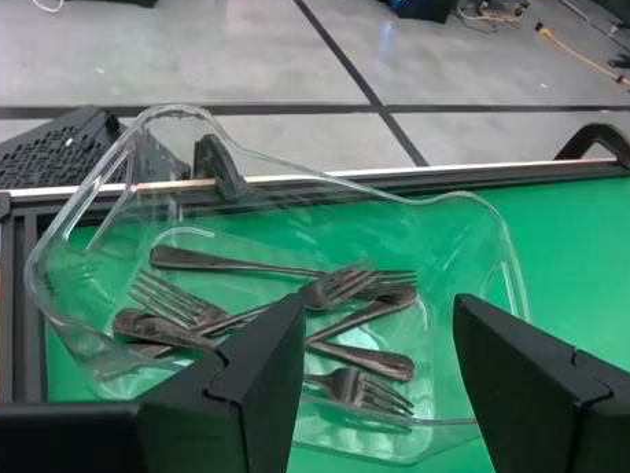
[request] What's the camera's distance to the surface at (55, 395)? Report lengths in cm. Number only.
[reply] 26.6
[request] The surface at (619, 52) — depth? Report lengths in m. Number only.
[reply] 3.844
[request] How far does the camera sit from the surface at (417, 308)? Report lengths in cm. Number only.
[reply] 36.6
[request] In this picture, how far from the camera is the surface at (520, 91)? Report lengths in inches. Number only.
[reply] 109.0
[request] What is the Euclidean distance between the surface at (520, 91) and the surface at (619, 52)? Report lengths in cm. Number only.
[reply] 194.5
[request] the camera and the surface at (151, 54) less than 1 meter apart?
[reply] No.
